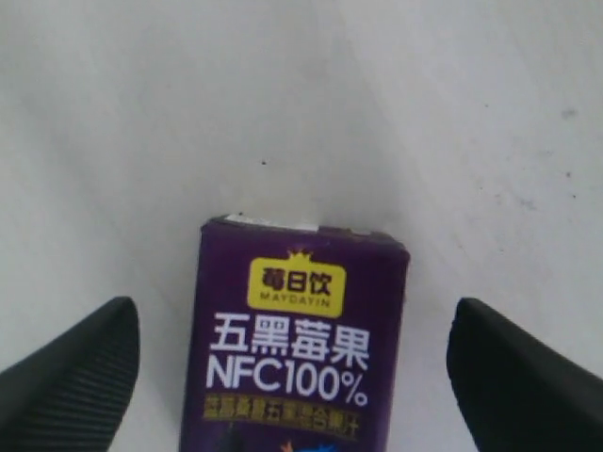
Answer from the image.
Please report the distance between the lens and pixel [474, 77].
5.4 inches

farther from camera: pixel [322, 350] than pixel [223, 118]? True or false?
False

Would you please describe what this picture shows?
The picture shows a dark purple carton with yellow and white printed text, including "NFC100%", against a pale, slightly marked surface, with two dark, blurry gripper fingers at the left and right edges.

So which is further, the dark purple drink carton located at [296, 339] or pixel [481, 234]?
Pixel [481, 234]

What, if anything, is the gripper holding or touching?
The gripper does not appear to be holding or touching anything.

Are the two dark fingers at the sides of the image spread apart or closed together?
The two fingers are spread apart.

